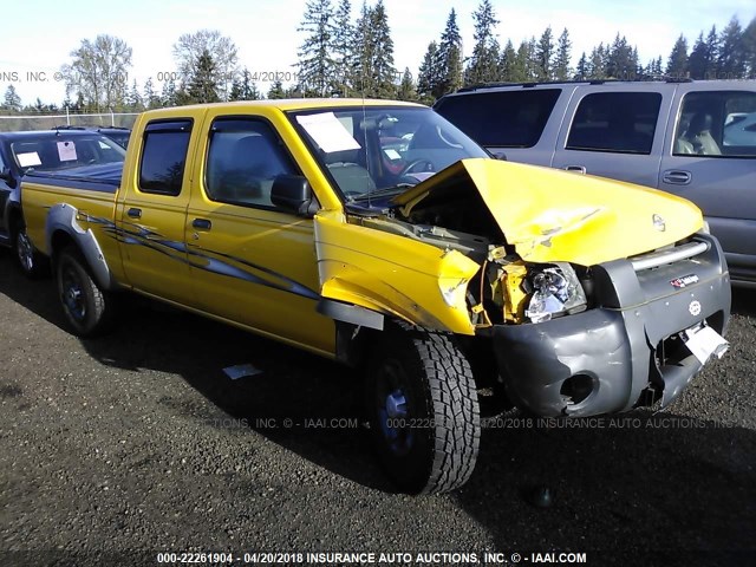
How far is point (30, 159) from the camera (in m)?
7.781
